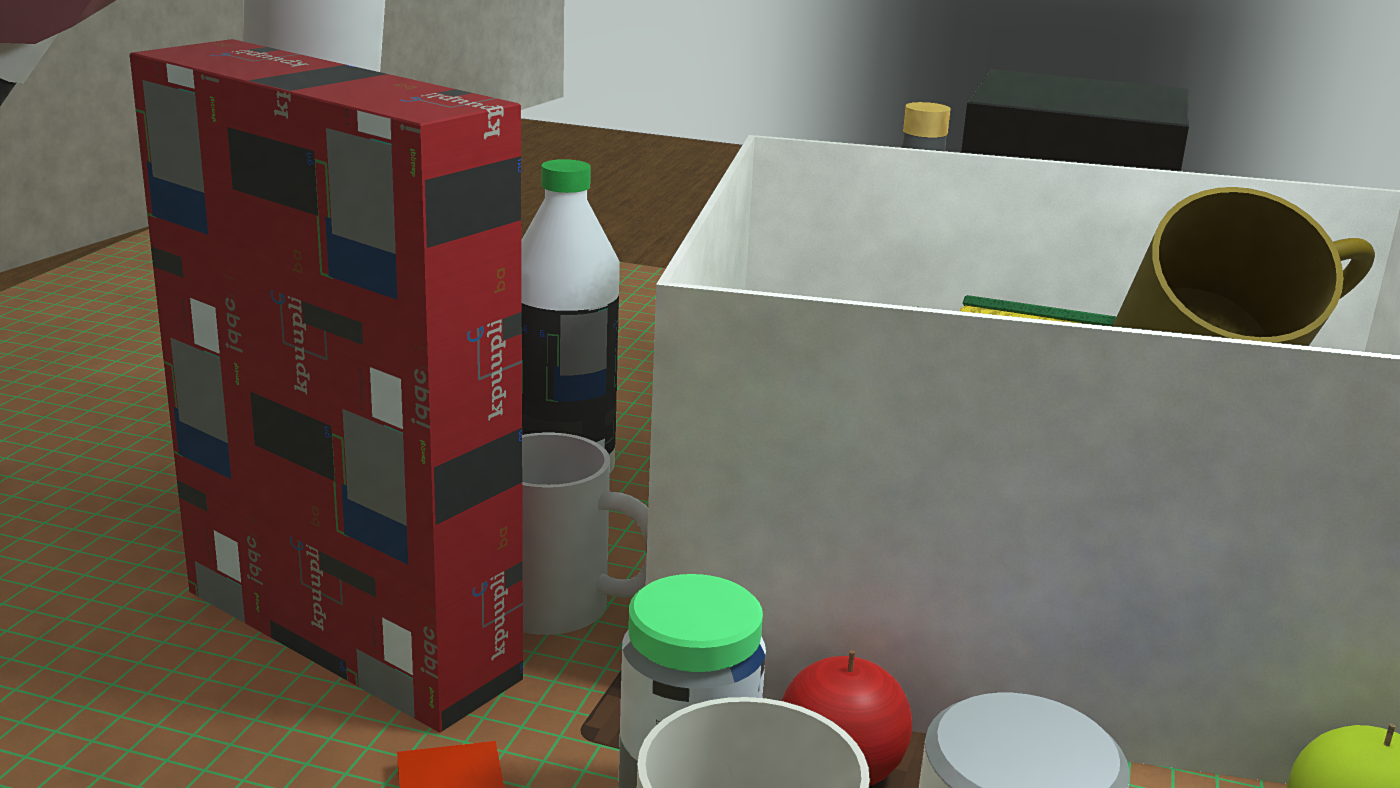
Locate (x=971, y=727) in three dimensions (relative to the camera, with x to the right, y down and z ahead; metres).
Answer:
(0.101, 0.124, 0.538)

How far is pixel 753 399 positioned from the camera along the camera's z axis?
66.0 centimetres

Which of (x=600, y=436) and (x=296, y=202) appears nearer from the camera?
(x=296, y=202)

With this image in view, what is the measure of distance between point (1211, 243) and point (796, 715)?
330 millimetres

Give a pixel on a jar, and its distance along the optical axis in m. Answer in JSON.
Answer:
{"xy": [685, 654], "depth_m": 0.583}

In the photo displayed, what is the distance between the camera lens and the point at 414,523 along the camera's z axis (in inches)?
25.91

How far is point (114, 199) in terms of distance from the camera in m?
4.078

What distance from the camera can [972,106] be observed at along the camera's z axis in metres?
3.415

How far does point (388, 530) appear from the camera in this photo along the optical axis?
67.2 centimetres

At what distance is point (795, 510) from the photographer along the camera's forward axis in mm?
678

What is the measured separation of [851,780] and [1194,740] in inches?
8.68

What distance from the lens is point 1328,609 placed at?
652 mm

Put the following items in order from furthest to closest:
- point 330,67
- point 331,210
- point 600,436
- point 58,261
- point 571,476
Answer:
1. point 58,261
2. point 600,436
3. point 571,476
4. point 330,67
5. point 331,210

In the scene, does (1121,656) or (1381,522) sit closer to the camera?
(1381,522)

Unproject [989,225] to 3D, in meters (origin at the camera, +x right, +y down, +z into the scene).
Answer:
(0.183, -0.106, 0.910)

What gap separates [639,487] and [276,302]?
33.1 cm

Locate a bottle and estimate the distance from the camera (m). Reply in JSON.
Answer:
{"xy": [569, 313], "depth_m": 0.891}

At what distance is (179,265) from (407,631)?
213mm

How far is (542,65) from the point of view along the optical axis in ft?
19.310
